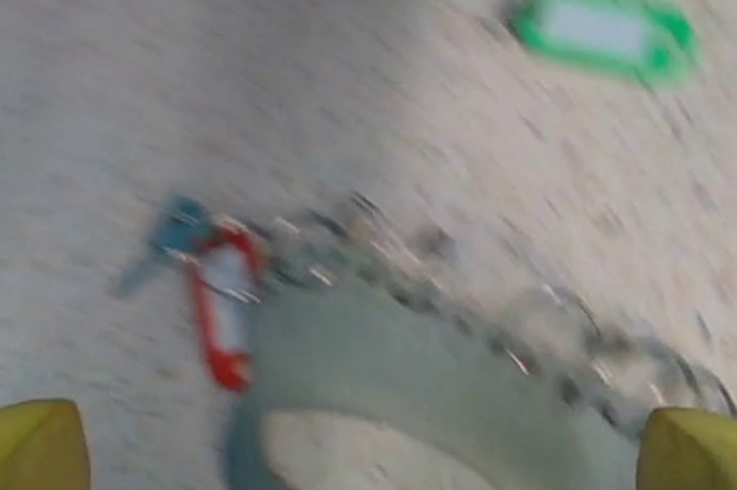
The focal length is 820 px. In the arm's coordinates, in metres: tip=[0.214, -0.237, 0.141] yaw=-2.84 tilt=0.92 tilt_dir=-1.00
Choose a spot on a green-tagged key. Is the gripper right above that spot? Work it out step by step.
Green-tagged key: pixel (603, 34)
Spot straight below the gripper: (531, 478)
Offset right in the picture ≈ 0.029 m
Offset up in the picture ≈ 0.118 m
Picture right, in the arm's axes = (cos(yaw), sin(yaw)) = (cos(-2.84), sin(-2.84)) = (-0.955, -0.297)
Picture up, in the arm's axes = (-sin(yaw), cos(yaw)) = (0.297, -0.955)
Move = offset right · picture right + offset up · picture up = 0.029 · (-0.955, -0.297) + 0.118 · (0.297, -0.955) = (0.007, -0.121) m
New position = tip + move = (0.214, -0.237) + (0.007, -0.121) = (0.221, -0.358) m
Distance to move = √(0.007² + (-0.121)²) = 0.121 m
Lined up (within 0.02 m)? 0.121 ≥ 0.02, so no
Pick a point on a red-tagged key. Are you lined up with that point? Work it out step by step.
Red-tagged key: pixel (224, 305)
Spot straight below the gripper: (531, 478)
Offset right in the picture ≈ -0.087 m
Offset up in the picture ≈ 0.048 m
Picture right, in the arm's axes = (cos(yaw), sin(yaw)) = (cos(-2.84), sin(-2.84)) = (-0.955, -0.297)
Picture up, in the arm's axes = (-sin(yaw), cos(yaw)) = (0.297, -0.955)
Move = offset right · picture right + offset up · picture up = -0.087 · (-0.955, -0.297) + 0.048 · (0.297, -0.955) = (0.097, -0.020) m
New position = tip + move = (0.214, -0.237) + (0.097, -0.020) = (0.311, -0.257) m
Distance to move = √(0.097² + (-0.020)²) = 0.099 m
Lined up (within 0.02 m)? 0.099 ≥ 0.02, so no
